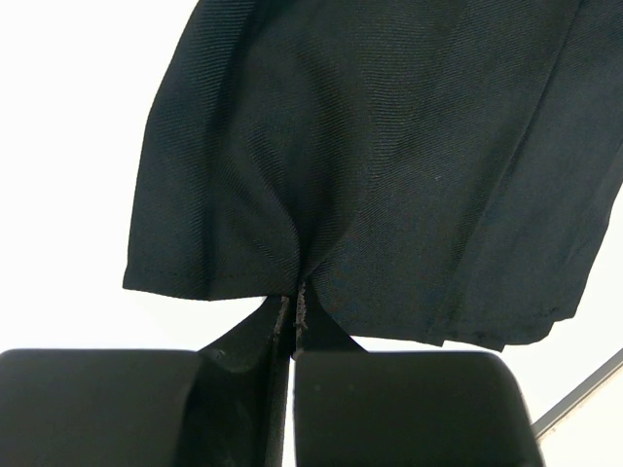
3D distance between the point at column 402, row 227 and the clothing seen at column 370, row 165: 0.039 m
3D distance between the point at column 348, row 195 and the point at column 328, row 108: 0.034 m
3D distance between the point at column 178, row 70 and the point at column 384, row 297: 0.136 m
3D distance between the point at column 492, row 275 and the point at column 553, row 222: 0.050 m
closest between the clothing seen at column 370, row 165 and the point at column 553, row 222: the clothing seen at column 370, row 165
